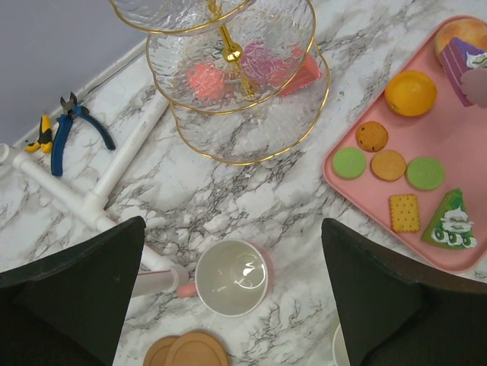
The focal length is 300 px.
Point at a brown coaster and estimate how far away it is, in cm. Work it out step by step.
Pixel: (196, 348)
Edges: (170, 348), (223, 348)
Apparent size = 223 - 170 = 53 px
True size ~ 7.4 cm
Distance = focal length * true size / apparent size = 300 * 7.4 / 53 = 41.9 cm
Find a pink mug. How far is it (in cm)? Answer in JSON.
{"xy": [233, 276], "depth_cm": 41.3}
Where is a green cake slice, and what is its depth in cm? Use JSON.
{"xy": [449, 230], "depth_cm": 33.8}
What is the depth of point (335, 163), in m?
0.412
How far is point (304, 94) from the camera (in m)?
0.453
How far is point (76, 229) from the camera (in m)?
0.495
